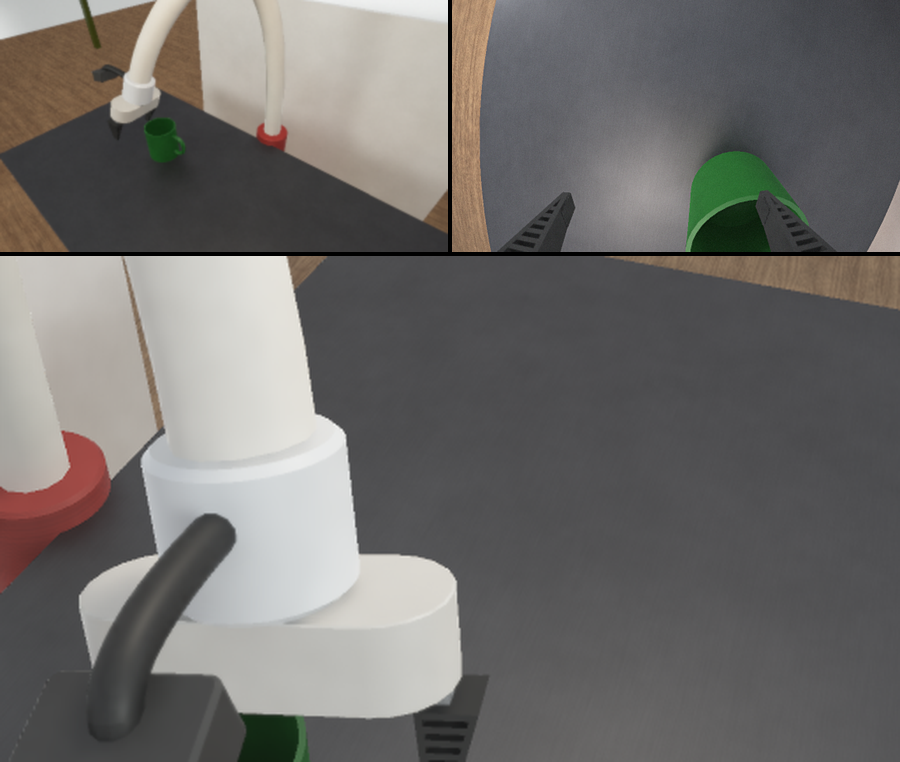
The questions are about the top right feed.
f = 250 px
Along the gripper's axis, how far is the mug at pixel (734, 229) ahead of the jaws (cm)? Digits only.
5.9
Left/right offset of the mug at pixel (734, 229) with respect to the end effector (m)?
right 0.069
